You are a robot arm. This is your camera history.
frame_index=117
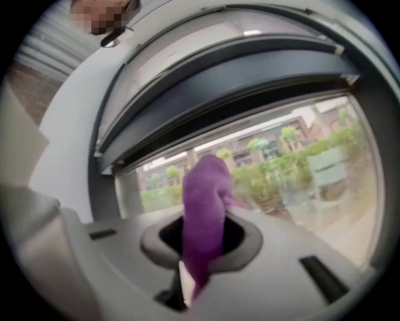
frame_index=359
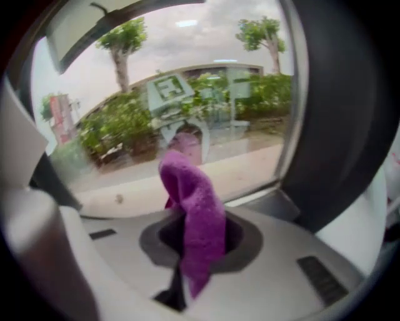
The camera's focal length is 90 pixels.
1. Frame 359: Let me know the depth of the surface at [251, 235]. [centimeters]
4.8
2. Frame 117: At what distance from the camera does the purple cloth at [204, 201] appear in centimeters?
7.7
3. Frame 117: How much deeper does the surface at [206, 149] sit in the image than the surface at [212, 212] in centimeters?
12.0
